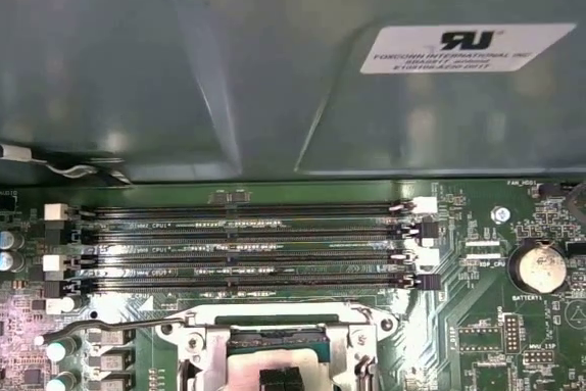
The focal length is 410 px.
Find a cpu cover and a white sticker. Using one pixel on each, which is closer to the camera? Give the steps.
Cpu cover: pixel (195, 373), depth ≈ 17.0 cm
White sticker: pixel (472, 48), depth ≈ 6.8 cm
Comparison: 6.8 < 17.0
Closer to the camera: white sticker
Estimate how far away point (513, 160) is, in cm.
15.4
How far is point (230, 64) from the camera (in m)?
0.075
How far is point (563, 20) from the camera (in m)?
0.060
